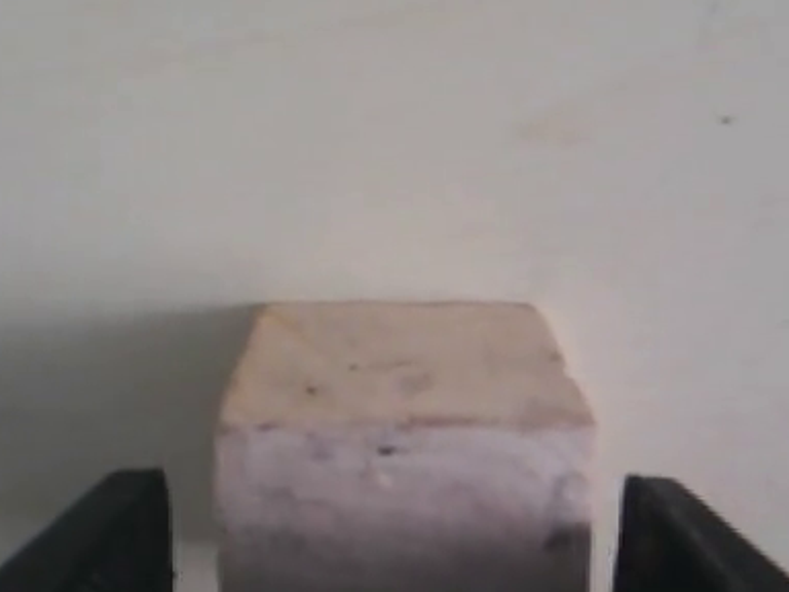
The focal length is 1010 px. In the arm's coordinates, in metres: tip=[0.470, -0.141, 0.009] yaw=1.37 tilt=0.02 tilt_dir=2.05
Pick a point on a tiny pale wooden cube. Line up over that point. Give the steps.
Tiny pale wooden cube: pixel (409, 521)
Where the gripper would land: (406, 548)
Gap right in the picture ≈ 0.000 m
Gap up in the picture ≈ 0.011 m
Picture right, in the arm's axes = (cos(yaw), sin(yaw)) = (cos(1.37), sin(1.37)) = (0.199, 0.980)
Picture up, in the arm's axes = (-sin(yaw), cos(yaw)) = (-0.980, 0.199)
Move = gap right × picture right + gap up × picture up = 0.000 × (0.199, 0.980) + 0.011 × (-0.980, 0.199) = (-0.011, 0.002) m
New position = tip + move = (0.470, -0.141) + (-0.011, 0.002) = (0.459, -0.139) m
Distance to move = √((-0.011)² + 0.002²) = 0.011 m
Lined up to begin with (within 0.02 m)? 0.011 < 0.02, so yes
